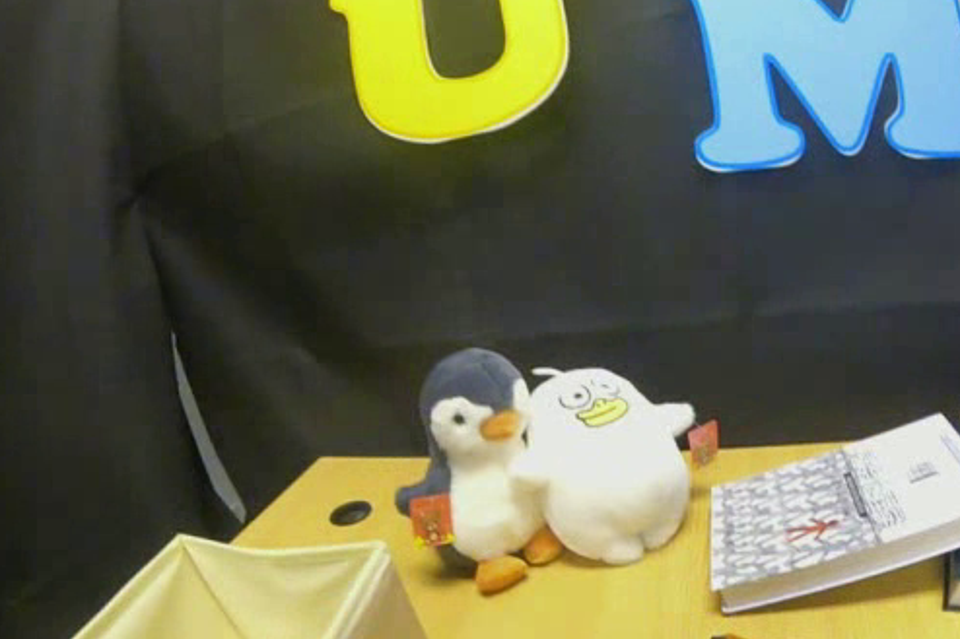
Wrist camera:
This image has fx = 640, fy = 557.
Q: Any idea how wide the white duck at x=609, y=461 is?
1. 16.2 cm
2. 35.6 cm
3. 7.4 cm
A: 1
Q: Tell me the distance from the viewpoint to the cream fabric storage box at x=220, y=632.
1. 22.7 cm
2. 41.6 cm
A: 2
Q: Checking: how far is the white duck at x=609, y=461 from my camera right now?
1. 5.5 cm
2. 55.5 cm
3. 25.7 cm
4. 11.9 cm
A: 2
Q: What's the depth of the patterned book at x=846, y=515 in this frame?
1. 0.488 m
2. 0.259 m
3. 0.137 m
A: 1
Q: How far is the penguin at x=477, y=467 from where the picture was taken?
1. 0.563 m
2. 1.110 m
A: 1
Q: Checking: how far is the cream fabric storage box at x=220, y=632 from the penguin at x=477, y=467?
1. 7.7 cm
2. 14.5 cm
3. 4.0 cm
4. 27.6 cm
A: 4
